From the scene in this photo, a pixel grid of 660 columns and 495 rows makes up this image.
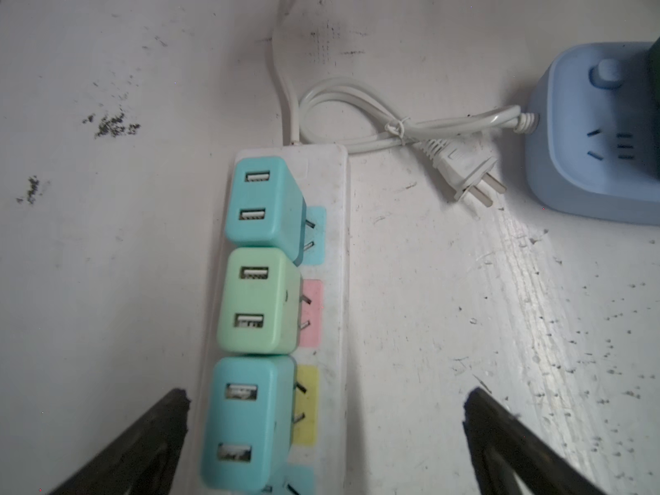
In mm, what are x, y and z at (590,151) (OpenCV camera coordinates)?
(142, -49, 153)

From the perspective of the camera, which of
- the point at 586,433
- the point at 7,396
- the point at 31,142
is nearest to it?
the point at 586,433

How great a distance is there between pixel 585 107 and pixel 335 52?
0.181 m

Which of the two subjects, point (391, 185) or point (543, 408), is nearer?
point (543, 408)

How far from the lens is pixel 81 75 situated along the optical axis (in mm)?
283

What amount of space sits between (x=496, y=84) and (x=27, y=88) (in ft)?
1.517

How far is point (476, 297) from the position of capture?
0.559ft

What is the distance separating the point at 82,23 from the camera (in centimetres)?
30.6

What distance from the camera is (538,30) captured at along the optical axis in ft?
0.695

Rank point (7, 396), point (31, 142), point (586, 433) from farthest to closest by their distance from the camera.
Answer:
point (31, 142) > point (7, 396) > point (586, 433)

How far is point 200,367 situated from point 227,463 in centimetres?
10.0

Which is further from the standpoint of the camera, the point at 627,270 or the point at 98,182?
the point at 98,182

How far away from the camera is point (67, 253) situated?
0.226 meters

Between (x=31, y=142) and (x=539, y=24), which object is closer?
(x=539, y=24)

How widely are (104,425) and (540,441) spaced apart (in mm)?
242

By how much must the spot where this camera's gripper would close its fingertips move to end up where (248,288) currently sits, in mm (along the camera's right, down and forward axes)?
(-31, -33, 19)

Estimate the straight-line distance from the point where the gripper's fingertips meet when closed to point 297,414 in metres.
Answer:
0.056

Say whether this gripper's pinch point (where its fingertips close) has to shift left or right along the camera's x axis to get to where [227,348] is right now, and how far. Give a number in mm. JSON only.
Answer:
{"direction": "left", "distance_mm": 38}

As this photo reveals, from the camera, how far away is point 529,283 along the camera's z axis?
168mm

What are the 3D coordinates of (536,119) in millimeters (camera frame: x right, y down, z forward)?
(126, -73, 170)

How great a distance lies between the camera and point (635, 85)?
15.8cm

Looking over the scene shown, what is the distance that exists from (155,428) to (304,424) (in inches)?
3.13

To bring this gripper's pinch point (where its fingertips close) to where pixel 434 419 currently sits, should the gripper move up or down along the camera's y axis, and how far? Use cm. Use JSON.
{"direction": "down", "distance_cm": 4.0}

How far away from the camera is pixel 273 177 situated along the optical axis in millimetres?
126

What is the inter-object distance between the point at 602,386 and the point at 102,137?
40.5 cm

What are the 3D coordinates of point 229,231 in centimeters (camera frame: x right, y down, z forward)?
(-4.5, -0.7, 12.2)

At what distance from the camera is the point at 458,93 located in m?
0.209
